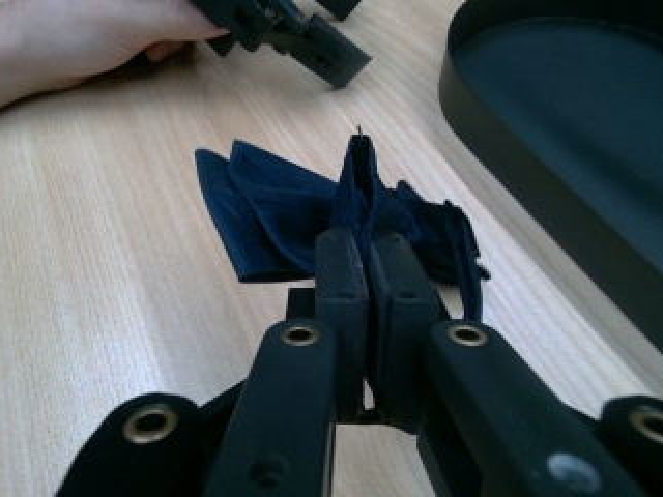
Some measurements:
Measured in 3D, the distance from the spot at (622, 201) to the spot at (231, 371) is 18.3 cm.
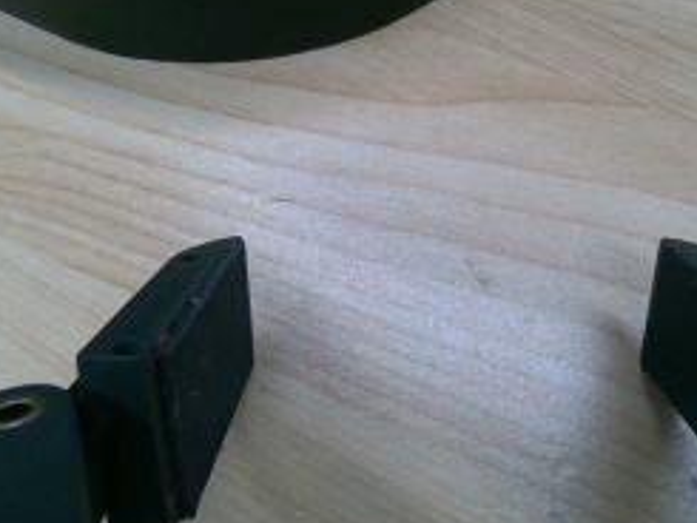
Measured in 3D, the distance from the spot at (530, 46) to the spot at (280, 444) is 10.2 cm.
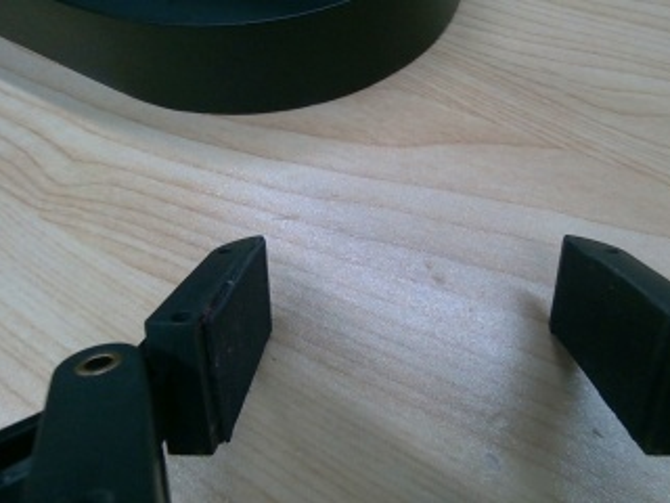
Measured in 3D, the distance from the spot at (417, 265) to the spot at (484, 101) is 6.1 cm.
